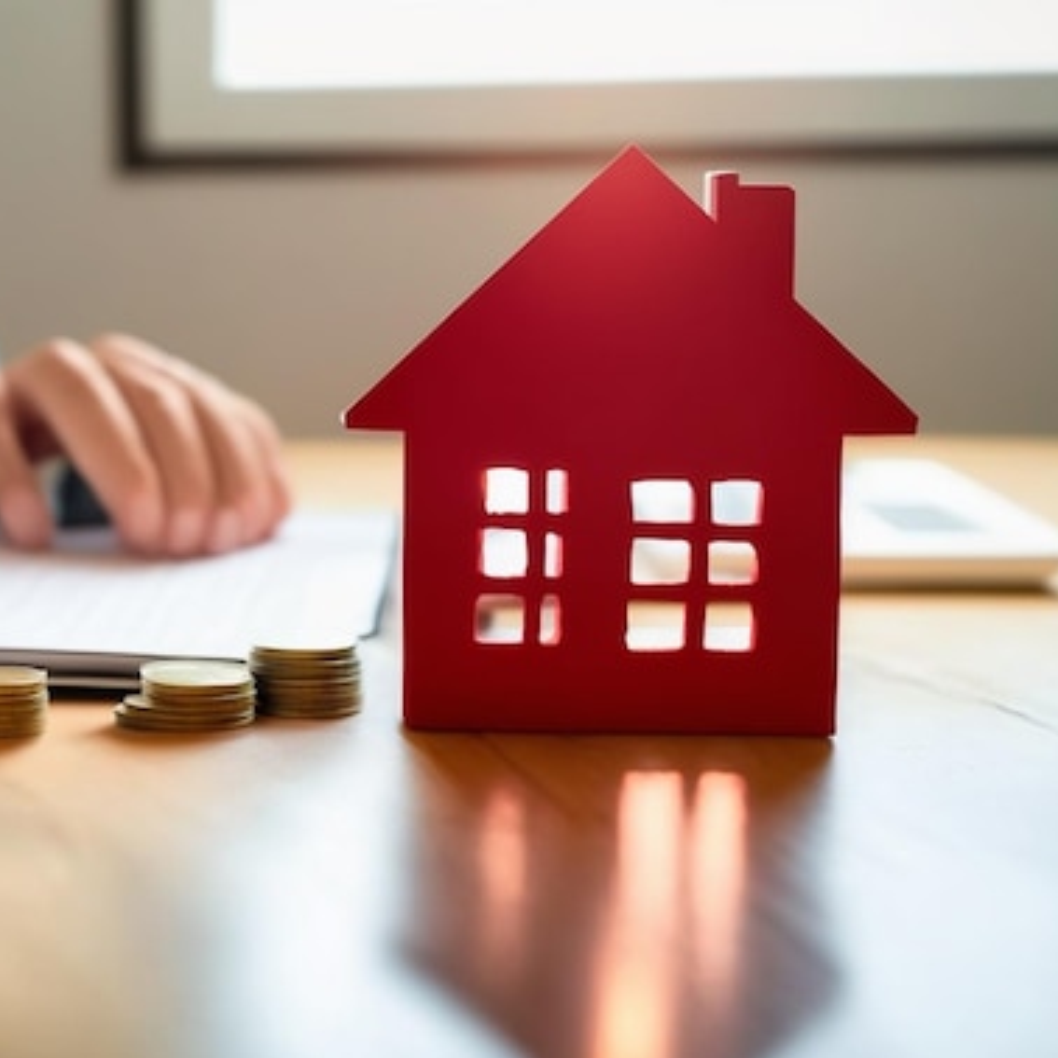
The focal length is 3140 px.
Is the red paper house small enough across to fit a 0.044 metres opening?
nope
Estimate how far the red paper house located at (631, 474) lies from the white paper document located at (71, 597) in the physical scene.
0.185 metres
